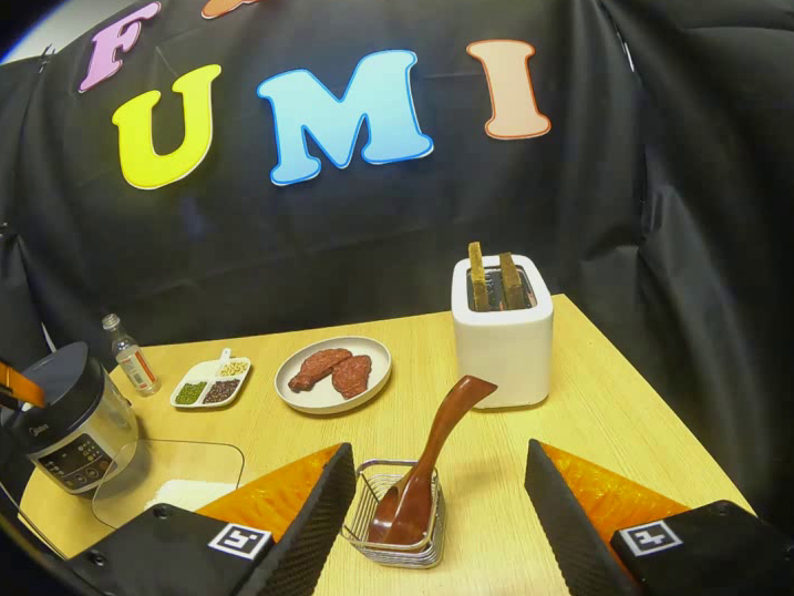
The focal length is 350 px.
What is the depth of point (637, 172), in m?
0.77
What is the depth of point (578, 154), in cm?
77.2
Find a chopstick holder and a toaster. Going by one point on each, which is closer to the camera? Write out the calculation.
Chopstick holder: at (419, 556), depth ≈ 22.6 cm
Toaster: at (503, 330), depth ≈ 40.1 cm
Depths: 22.6 < 40.1
Closer to the camera: chopstick holder
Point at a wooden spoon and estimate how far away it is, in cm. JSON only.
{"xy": [426, 460], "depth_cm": 27.2}
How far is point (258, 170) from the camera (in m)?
0.67
